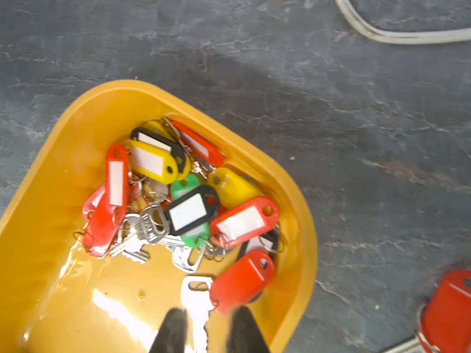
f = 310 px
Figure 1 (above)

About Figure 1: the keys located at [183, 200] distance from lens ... 8.3 inches
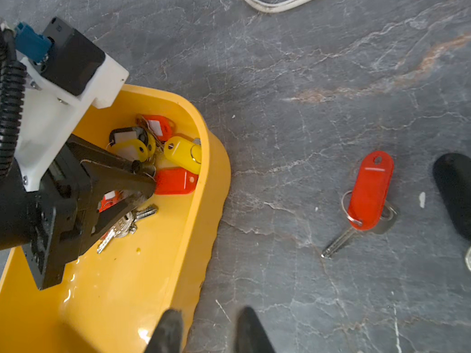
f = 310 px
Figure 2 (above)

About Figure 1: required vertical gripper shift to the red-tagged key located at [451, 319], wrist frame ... down: 2.6 inches
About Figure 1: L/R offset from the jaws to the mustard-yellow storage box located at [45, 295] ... left: 5.0 inches
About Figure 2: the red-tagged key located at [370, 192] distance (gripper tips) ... 5.5 inches
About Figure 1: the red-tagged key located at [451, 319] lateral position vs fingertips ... right: 5.2 inches
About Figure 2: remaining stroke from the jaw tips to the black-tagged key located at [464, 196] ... 3.2 inches
